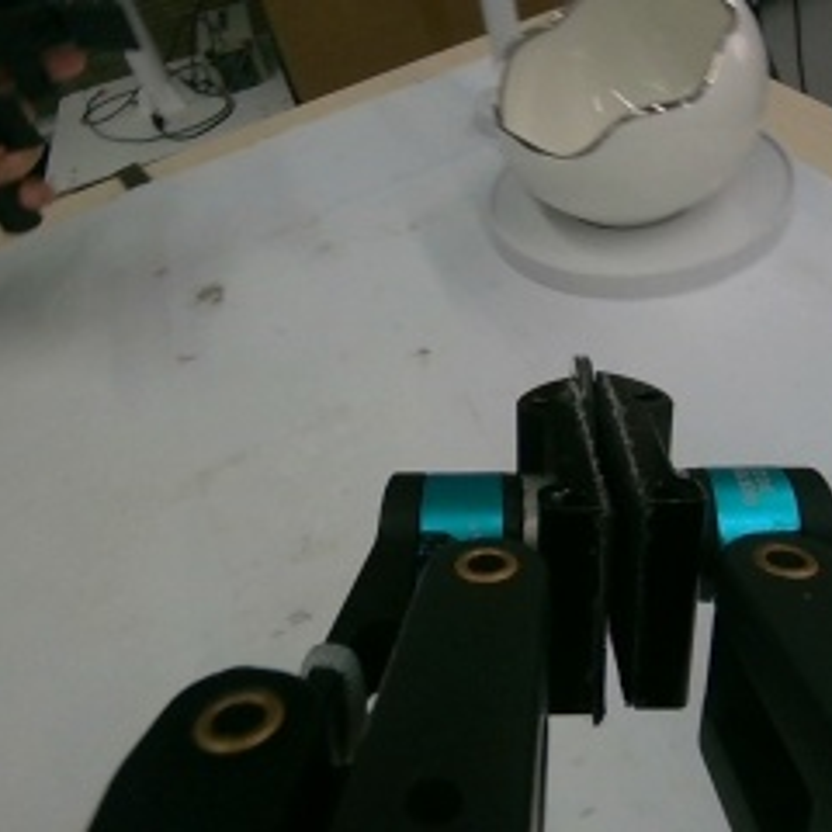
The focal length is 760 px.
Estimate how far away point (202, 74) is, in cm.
214.5
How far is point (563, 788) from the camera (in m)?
0.23
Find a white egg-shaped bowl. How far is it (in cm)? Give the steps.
Location: (636, 81)
Edge pixels: (497, 112), (760, 112)
Apparent size = 760 - 497 = 263 px
Actual size ≈ 13.0 cm
Depth = focal length * actual size / apparent size = 760 * 13.0 / 263 = 37.6 cm
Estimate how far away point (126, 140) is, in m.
2.11
